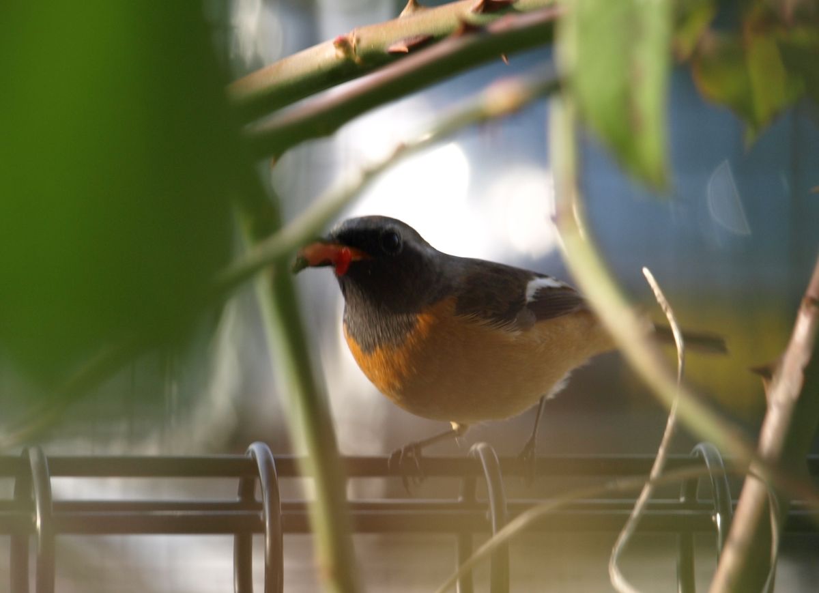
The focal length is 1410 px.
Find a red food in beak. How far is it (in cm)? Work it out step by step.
Position in the image: (327, 256)
Opposite edges: (295, 258), (368, 256)
Span in pixels = √((368 - 295)² + (258 - 256)²) = 73 px
Real span ≈ 2.6 cm
Depth = focal length × real span / span in pixels = 1410 × 2.6 / 73 = 50.2 cm
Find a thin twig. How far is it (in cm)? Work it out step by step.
Position in the image: (398, 82)
Opposite edges: (251, 143), (558, 13)
Span in pixels = √((558 - 251)² + (143 - 13)²) = 333 px
Real span ≈ 8.4 cm
Depth = focal length × real span / span in pixels = 1410 × 8.4 / 333 = 35.6 cm
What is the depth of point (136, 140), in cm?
28.9
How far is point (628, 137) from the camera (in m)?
0.299
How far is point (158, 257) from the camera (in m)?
0.291
